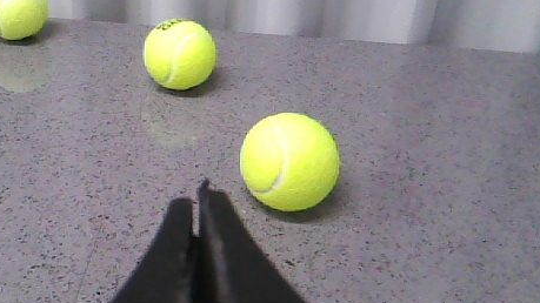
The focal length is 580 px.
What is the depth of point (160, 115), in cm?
50.4
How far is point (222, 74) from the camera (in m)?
0.582
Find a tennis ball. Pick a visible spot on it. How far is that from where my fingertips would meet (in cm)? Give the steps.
Where the fingertips would meet: at (204, 237), depth: about 11.7 cm
Tennis ball: at (288, 152), depth: about 36.9 cm
Ahead = object depth - fingertip depth = 36.9 - 11.7 = 25.2 cm
Right of the fingertips: about 6.0 cm
Down from the fingertips: about 1.5 cm
Distance = sqrt(ahead^2 + right^2 + down^2) = sqrt(25.2^2 + 6.0^2 + 1.5^2) = 25.9 cm
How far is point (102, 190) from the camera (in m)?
0.410
